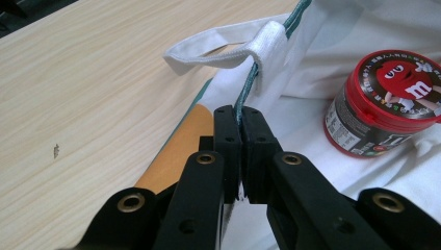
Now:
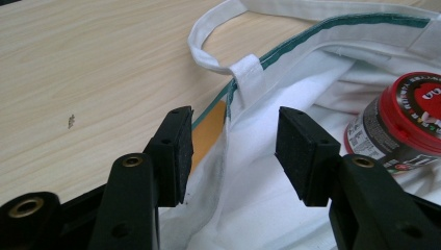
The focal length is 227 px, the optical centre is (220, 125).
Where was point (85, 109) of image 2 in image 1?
[68, 137]
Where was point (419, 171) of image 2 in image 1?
[402, 148]
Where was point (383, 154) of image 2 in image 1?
[358, 139]
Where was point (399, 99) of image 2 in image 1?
[362, 82]
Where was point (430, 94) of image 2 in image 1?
[392, 72]
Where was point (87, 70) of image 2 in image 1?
[66, 98]
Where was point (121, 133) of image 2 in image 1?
[104, 155]
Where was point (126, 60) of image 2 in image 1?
[102, 82]
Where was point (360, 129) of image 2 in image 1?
[334, 116]
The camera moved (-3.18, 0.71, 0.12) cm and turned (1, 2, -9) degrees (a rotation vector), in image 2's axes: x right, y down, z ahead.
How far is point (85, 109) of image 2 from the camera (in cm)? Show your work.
Same point in image 1: (68, 137)
Lens distortion: small
Without the rotation = (68, 137) rotated by (-1, -2, 9) degrees = (56, 116)
Parallax in x = 56 - 85 = -29 px
Pixels from centre = 56 - 220 = -164 px
Depth = (focal length * move right - pixels from centre * move ahead) / parallax = (227 * (-3.18) - (-164) * 0.12) / (-29) = (-721.86 - (-19.68)) / (-29) = -702.18 / (-29) = 24.2 cm
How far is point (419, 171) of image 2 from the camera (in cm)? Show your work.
Same point in image 1: (402, 148)
Lens distortion: small
Without the rotation = (402, 148) rotated by (-1, -2, 9) degrees = (384, 178)
Parallax in x = 384 - 419 = -35 px
Pixels from centre = 384 - 220 = 164 px
Depth = (focal length * move right - pixels from centre * move ahead) / parallax = (227 * (-3.18) - 164 * 0.12) / (-35) = (-721.86 - 19.68) / (-35) = -741.54 / (-35) = 21.2 cm
